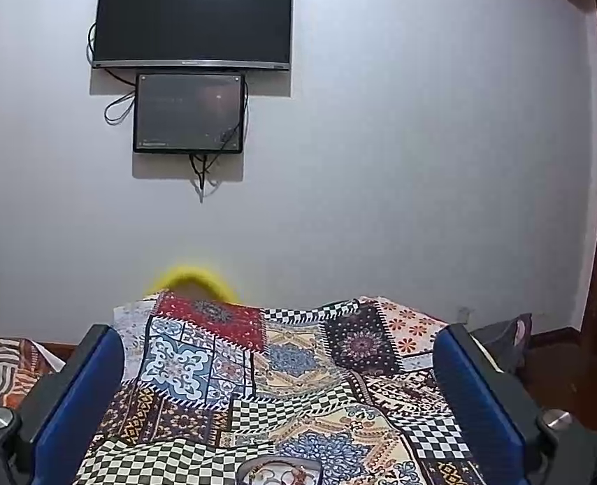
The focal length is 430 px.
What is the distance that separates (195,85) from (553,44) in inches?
70.38

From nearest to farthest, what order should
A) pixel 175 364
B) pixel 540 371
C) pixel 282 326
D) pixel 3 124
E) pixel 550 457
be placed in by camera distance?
1. pixel 550 457
2. pixel 175 364
3. pixel 282 326
4. pixel 3 124
5. pixel 540 371

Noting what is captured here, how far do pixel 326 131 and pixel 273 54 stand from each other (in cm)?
36.1

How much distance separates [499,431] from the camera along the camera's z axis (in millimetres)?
97

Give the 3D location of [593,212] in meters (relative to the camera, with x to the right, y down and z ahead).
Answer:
(1.624, -0.133, 1.952)

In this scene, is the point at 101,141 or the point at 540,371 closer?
the point at 101,141

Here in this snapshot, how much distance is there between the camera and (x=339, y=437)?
1.807ft

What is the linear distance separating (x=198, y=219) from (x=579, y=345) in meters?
2.126

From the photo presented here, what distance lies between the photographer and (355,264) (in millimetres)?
1757

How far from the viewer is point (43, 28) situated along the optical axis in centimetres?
130.7

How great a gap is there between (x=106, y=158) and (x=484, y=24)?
1.737 metres

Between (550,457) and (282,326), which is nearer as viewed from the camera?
(550,457)

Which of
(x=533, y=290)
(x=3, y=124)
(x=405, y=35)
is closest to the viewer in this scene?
(x=3, y=124)

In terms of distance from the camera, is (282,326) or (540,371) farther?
(540,371)

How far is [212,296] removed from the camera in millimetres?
1635

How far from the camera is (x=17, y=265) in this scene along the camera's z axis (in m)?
1.463

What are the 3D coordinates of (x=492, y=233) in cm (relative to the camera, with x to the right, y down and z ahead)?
(90.9, -3.4, 187.2)

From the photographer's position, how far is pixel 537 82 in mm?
1779

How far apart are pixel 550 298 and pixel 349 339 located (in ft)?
5.445

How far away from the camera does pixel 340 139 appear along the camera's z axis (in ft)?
5.377

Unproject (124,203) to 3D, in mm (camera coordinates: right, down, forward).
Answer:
(-654, -143, 1518)

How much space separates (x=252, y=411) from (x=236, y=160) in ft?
3.547

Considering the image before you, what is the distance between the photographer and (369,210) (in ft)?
5.652
